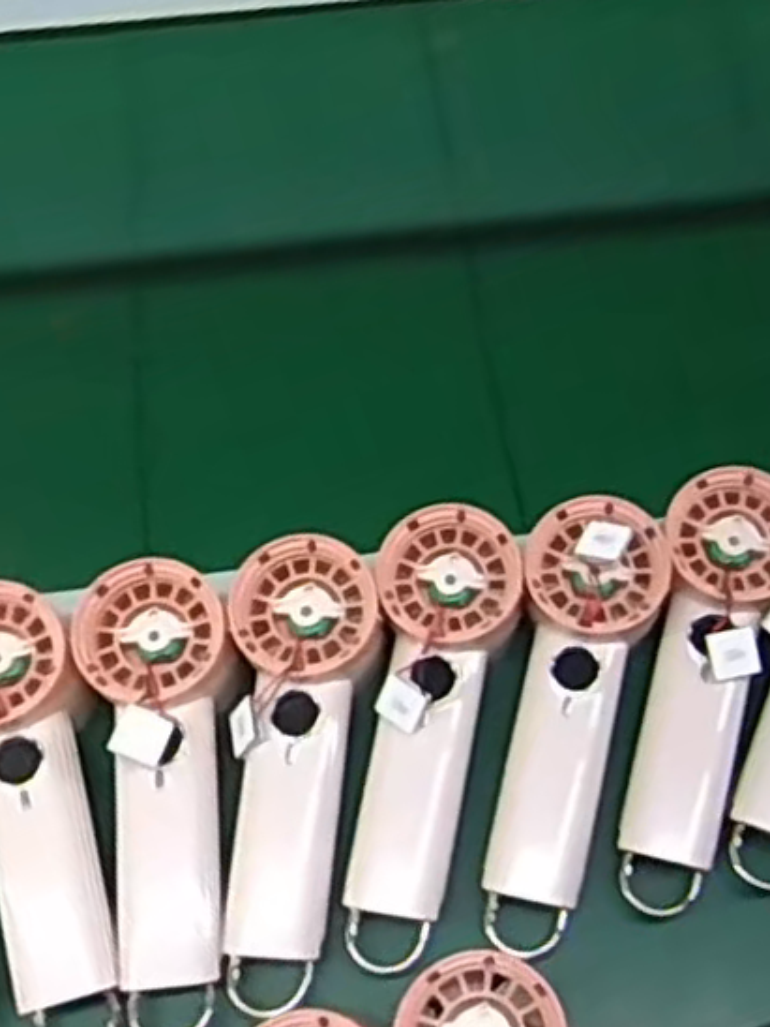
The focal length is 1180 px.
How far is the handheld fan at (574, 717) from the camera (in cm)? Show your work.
Edge pixels: (601, 494), (537, 960)
Physical size ≈ 20.3 cm
Size in pixels = √((601 - 537)² + (960 - 494)²) = 470 px
Distance from the camera = focal length × physical size / size in pixels = 1180 × 20.3 / 470 = 51.0 cm
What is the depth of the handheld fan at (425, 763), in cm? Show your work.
Edge pixels: (449, 502), (404, 974)
Physical size ≈ 20.2 cm
Size in pixels = √((449 - 404)² + (974 - 502)²) = 474 px
Distance from the camera = focal length × physical size / size in pixels = 1180 × 20.2 / 474 = 50.3 cm
